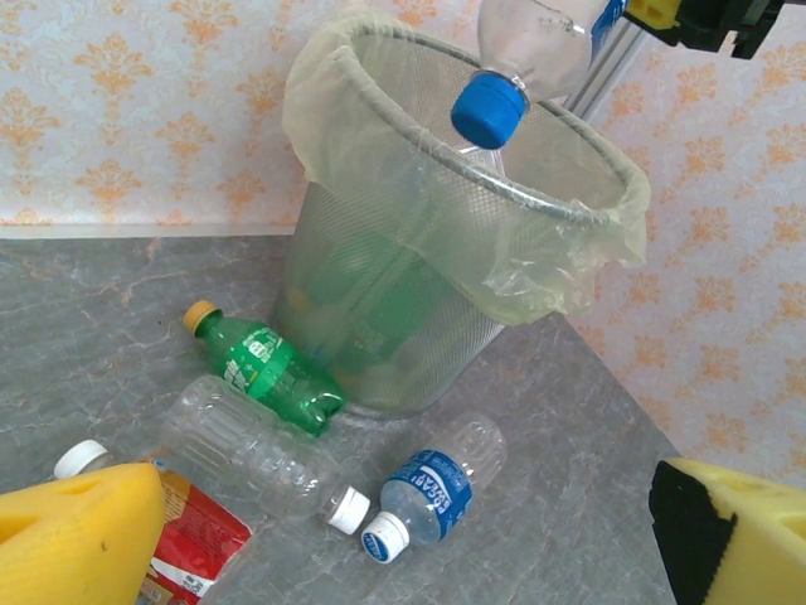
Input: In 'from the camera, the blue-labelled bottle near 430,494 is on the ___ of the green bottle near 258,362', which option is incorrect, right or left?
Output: left
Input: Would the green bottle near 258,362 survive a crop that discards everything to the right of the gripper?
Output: yes
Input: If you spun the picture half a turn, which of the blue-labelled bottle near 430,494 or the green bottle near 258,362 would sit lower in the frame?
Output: the green bottle
